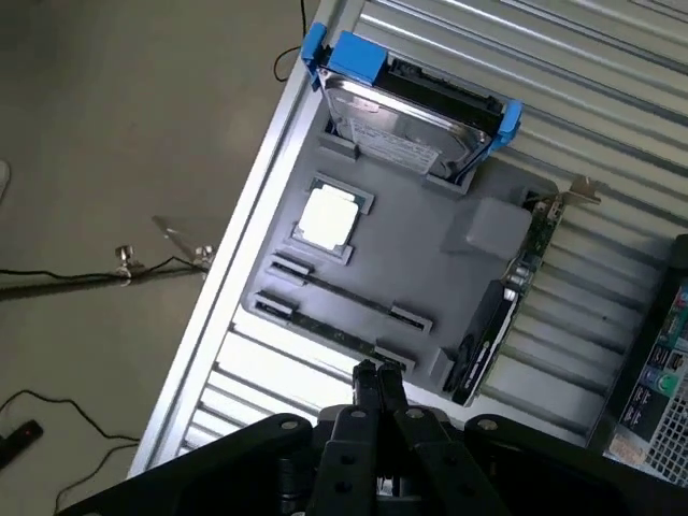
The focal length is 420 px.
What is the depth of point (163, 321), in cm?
123.8
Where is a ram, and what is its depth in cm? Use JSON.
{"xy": [328, 330], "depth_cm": 36.0}
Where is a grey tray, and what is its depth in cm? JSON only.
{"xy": [452, 270], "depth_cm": 36.0}
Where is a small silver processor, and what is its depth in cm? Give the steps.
Location: (325, 218)
Edges: (318, 249), (345, 184)
Apparent size = sqrt((345 - 318)^2 + (249 - 184)^2) = 70 px
True size ≈ 6.0 cm
Depth = focal length * true size / apparent size = 420 * 6.0 / 70 = 36.0 cm
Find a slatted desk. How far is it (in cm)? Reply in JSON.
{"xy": [602, 75], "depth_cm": 35.6}
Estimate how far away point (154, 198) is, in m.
1.241
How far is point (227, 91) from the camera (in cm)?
122.0
